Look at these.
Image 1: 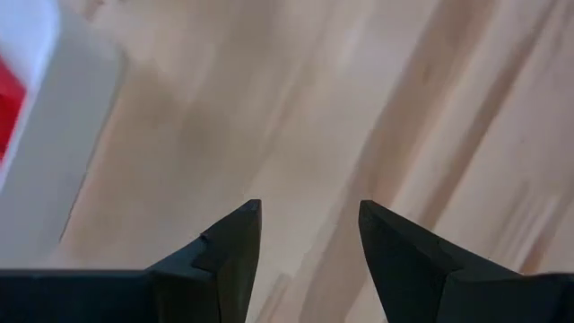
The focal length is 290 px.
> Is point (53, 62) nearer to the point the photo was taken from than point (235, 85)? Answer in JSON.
{"result": true}
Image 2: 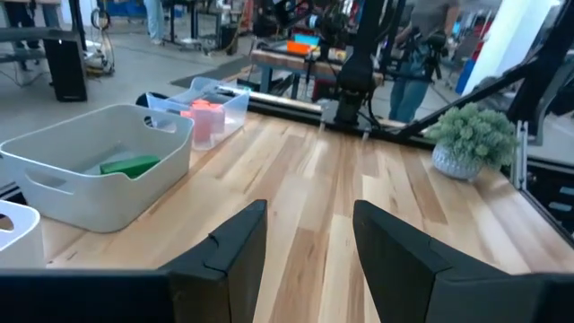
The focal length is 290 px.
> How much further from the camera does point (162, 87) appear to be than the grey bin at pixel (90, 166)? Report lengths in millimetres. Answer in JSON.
{"result_mm": 3098}
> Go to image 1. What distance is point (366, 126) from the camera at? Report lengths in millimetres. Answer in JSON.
{"result_mm": 231}
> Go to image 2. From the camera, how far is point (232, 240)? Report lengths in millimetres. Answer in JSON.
{"result_mm": 72}
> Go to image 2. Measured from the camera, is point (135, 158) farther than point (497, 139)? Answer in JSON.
{"result": false}
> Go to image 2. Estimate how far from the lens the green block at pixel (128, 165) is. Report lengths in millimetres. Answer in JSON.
{"result_mm": 393}
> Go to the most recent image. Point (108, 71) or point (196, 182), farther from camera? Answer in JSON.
{"result": "point (108, 71)"}
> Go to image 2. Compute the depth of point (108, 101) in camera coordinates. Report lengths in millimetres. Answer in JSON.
{"result_mm": 2992}
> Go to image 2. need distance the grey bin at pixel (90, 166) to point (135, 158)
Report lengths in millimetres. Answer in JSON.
{"result_mm": 75}
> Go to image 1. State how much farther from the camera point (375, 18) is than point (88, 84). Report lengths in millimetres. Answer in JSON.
{"result_mm": 49}
